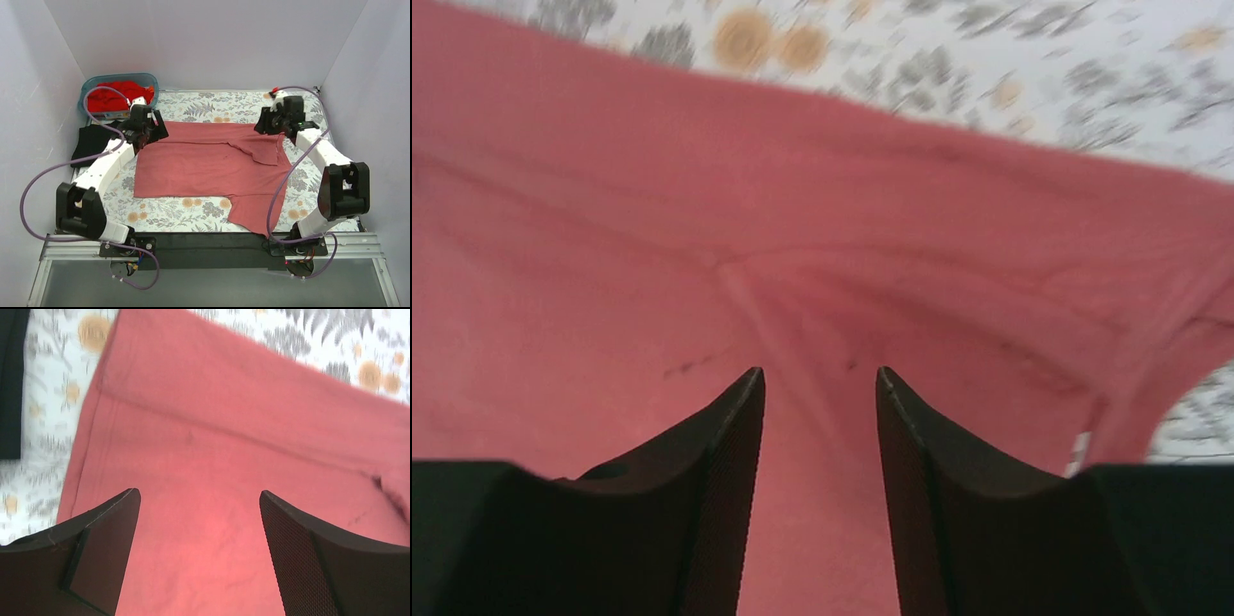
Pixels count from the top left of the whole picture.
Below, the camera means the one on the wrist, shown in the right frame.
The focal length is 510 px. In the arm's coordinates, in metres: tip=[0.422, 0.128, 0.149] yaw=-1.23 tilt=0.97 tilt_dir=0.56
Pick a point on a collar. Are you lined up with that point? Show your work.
Collar: pixel (798, 295)
Spot straight below the gripper: (896, 363)
Offset right in the picture ≈ -0.056 m
Offset up in the picture ≈ 0.039 m
Picture right, in the arm's axes = (cos(yaw), sin(yaw)) = (cos(-1.23), sin(-1.23)) = (0.334, -0.942)
Picture up, in the arm's axes = (-sin(yaw), cos(yaw)) = (0.942, 0.334)
Move = offset right × picture right + offset up × picture up = -0.056 × (0.334, -0.942) + 0.039 × (0.942, 0.334) = (0.018, 0.066) m
New position = tip + move = (0.422, 0.128) + (0.018, 0.066) = (0.440, 0.194) m
Distance to move = √(0.018² + 0.066²) = 0.068 m
Lined up (within 0.02 m)? 0.068 ≥ 0.02, so no
